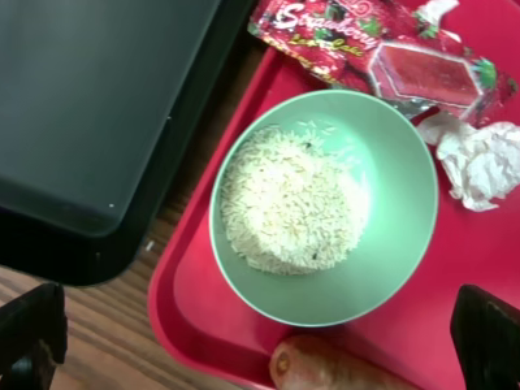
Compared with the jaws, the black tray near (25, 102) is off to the left.
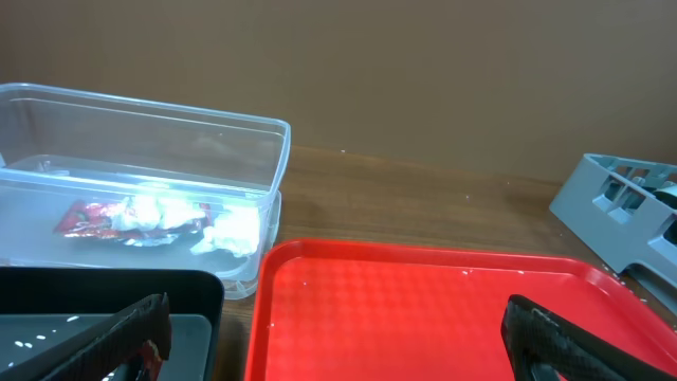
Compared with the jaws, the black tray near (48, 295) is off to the left.
